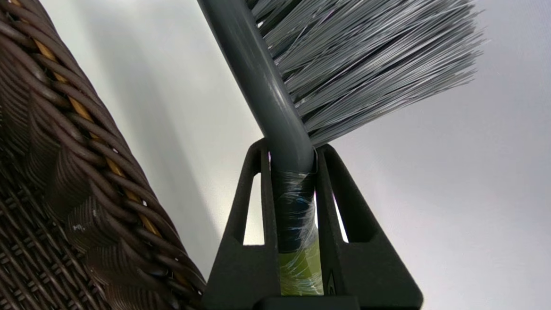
> So how far away from us is the point at 182,137 in this picture? Answer in cm. Answer in JSON.
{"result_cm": 22.5}
> Does the point at 40,16 or the point at 376,174 sit farther from the camera? Answer in JSON.
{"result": "point at 376,174"}
> What depth would a depth sensor at the camera report for the brush seen at 289,130? Answer in cm. Answer in JSON.
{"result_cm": 10.5}
> Can you tell how far the point at 160,164 is from the camera? Answer in cm. Answer in JSON.
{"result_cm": 21.3}
> I'm trying to figure out if the point at 160,283 or the point at 177,139 is closer to the camera. Which? Answer in JSON.
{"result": "point at 160,283"}
